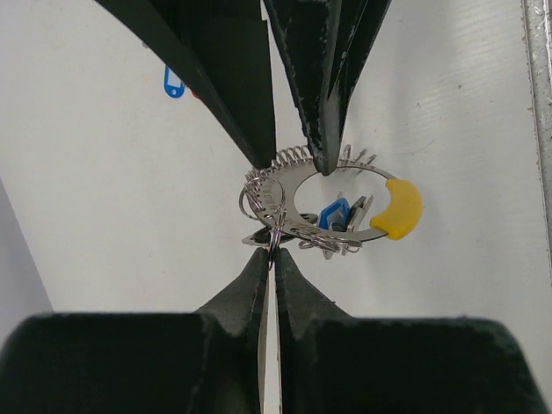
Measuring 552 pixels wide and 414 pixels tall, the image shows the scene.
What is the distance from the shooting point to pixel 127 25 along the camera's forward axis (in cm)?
9.4

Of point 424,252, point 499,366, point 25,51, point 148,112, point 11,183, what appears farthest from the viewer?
point 11,183

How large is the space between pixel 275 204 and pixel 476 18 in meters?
0.196

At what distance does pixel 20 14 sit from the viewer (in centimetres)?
42.5

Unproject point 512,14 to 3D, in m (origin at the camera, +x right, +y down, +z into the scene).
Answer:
(0.153, -0.124, 0.223)

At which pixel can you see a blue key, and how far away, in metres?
(334,214), 0.173 metres

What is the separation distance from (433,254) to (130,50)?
36.2 centimetres

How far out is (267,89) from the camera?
0.454 ft

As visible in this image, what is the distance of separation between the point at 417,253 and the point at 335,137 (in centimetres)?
20.3

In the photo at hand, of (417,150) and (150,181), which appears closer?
(417,150)

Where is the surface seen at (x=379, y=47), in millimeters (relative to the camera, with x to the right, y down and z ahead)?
(78, -121, 261)

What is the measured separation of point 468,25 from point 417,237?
15.9 centimetres

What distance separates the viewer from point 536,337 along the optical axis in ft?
0.880

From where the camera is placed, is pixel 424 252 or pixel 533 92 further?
pixel 424 252

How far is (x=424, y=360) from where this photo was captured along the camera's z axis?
31 mm

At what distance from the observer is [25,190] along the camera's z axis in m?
0.527

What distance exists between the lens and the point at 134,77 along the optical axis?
374mm

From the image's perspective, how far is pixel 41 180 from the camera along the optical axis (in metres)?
0.502
